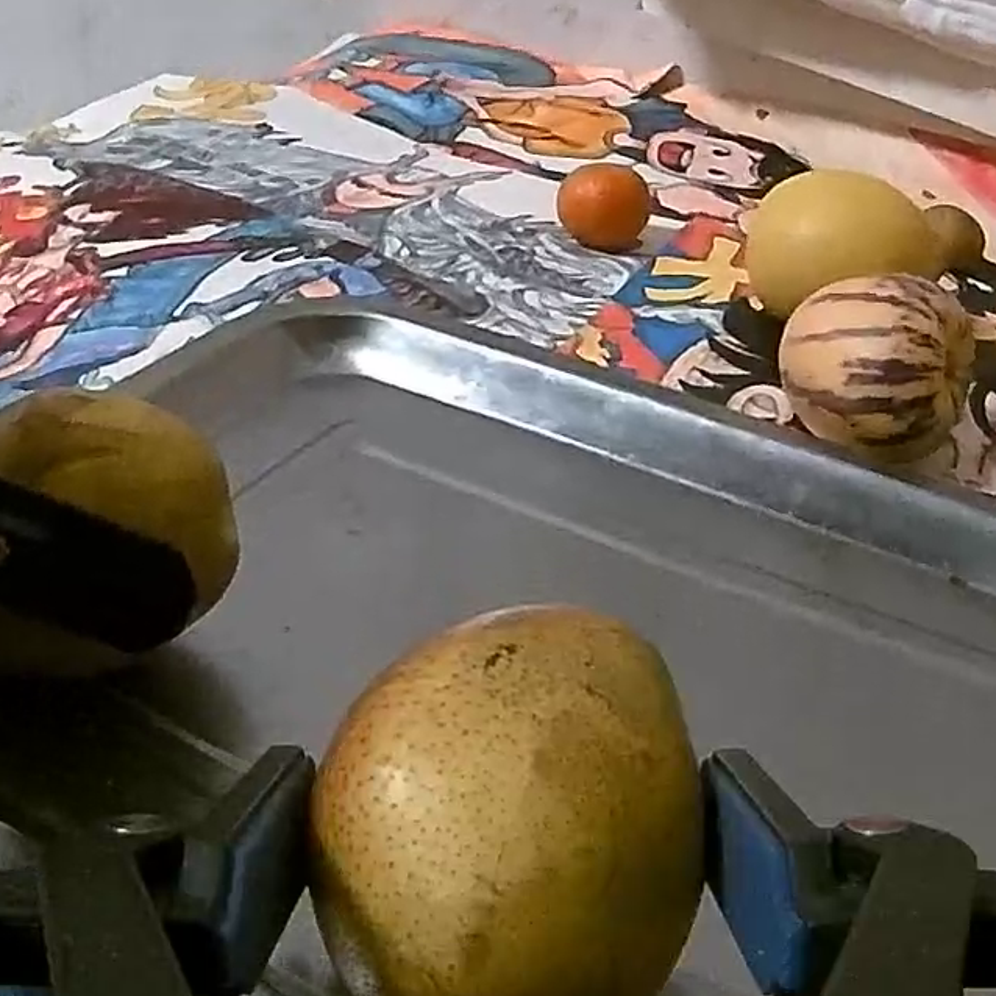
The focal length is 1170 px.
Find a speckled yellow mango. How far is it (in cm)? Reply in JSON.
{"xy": [508, 803], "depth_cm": 11.3}
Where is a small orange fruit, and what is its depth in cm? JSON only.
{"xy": [603, 205], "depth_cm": 39.9}
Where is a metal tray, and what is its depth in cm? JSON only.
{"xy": [976, 670], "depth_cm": 23.7}
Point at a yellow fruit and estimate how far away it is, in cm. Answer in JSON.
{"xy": [828, 225], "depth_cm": 34.2}
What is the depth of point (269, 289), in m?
0.34
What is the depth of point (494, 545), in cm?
25.9
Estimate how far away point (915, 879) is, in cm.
8.6
